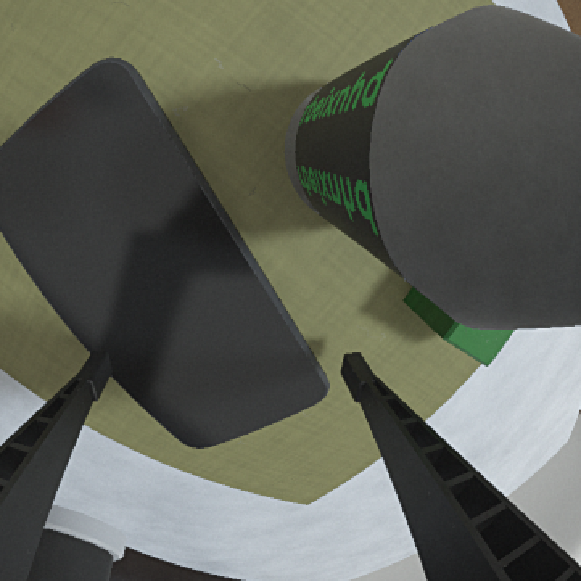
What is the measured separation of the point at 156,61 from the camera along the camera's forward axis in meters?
0.069

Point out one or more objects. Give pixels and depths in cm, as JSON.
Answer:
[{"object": "bottle", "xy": [510, 177], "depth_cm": 2.2}, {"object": "phone", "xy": [148, 261], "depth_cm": 8.8}]

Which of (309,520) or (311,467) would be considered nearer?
(311,467)

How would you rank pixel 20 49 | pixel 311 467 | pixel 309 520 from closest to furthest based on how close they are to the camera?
pixel 20 49 < pixel 311 467 < pixel 309 520

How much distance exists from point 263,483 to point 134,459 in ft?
0.249

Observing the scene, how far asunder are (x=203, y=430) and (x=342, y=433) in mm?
73

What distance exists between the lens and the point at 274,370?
116 mm

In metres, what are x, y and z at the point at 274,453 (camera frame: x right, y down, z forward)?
(-0.005, 0.087, 0.153)

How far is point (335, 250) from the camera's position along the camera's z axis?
0.356 ft

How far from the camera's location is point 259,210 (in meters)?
0.097

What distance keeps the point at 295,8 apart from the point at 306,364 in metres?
0.124

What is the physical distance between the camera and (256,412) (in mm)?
125

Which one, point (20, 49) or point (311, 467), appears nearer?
point (20, 49)

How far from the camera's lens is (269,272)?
0.351 ft

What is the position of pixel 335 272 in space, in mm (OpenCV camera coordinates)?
(16, -6, 112)

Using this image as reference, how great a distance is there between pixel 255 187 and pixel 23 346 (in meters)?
0.121

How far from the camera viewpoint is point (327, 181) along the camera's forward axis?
5.7 centimetres

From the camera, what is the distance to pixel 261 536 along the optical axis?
0.723 feet
